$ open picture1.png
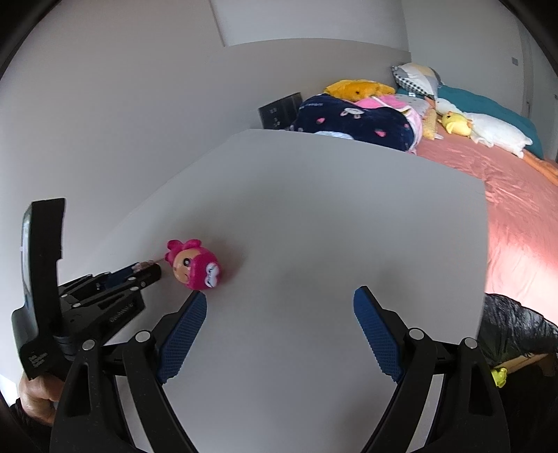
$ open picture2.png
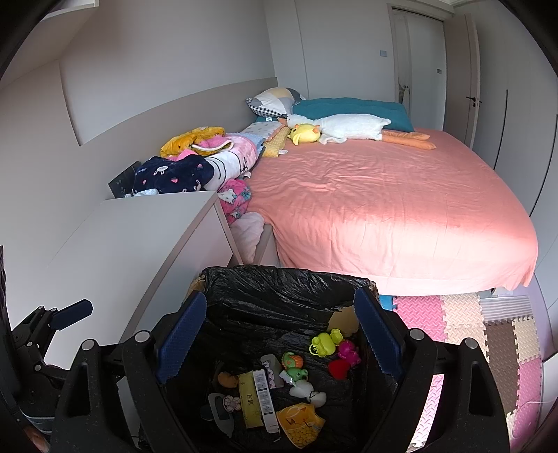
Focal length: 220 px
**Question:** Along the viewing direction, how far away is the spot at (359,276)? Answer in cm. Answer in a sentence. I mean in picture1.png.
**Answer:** It's roughly 16.3 cm from the lens.

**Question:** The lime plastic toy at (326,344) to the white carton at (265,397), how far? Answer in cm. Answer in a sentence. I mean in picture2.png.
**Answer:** They're about 17.6 cm apart.

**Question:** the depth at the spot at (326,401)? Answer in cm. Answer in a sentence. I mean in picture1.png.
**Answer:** It's about 10.6 cm away.

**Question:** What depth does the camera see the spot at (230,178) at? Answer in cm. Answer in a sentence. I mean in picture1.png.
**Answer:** It's roughly 31.0 cm from the lens.

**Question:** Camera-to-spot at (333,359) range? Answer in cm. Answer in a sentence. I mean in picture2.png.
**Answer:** That's 40.2 cm.

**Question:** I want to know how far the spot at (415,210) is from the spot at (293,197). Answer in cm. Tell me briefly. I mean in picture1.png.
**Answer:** Just about 14.1 cm.

